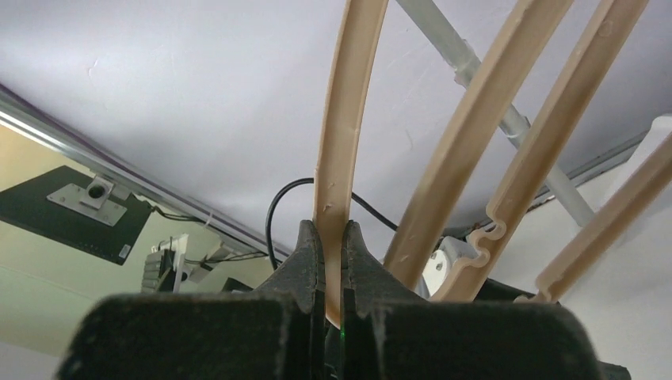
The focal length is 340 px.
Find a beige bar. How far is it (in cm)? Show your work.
Position in the image: (540, 160)
Edges: (523, 140), (556, 159)
Size in pixels = sqrt((556 - 523)^2 + (159 - 140)^2) = 38 px
True size ≈ 1.5 cm
Distance = focal length * true size / size in pixels = 340 * 1.5 / 38 = 13.4 cm
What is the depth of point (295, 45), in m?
0.480
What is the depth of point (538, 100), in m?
0.518
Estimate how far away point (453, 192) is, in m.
0.131
